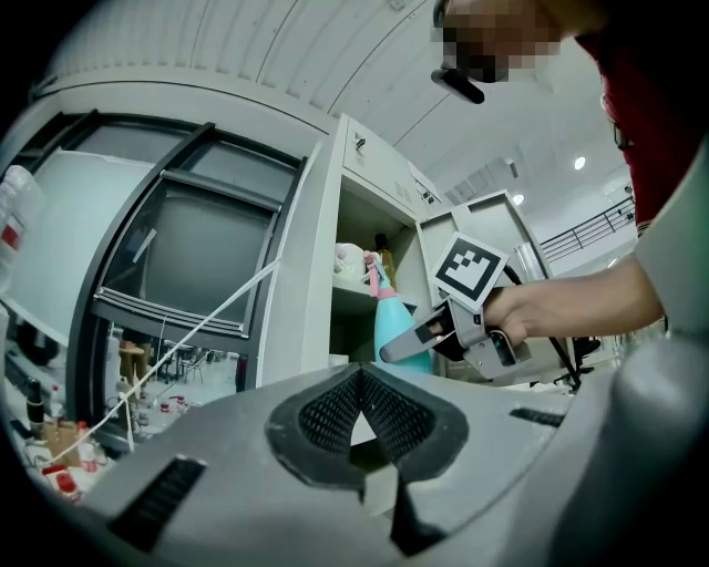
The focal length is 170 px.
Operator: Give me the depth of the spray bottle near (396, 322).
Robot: Estimated at 23.3 centimeters.
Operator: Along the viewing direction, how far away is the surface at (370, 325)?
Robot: That's 53.6 centimeters.
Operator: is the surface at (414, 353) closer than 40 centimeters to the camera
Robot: yep
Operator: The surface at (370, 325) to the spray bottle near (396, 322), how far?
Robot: It comes to 31.5 centimeters.
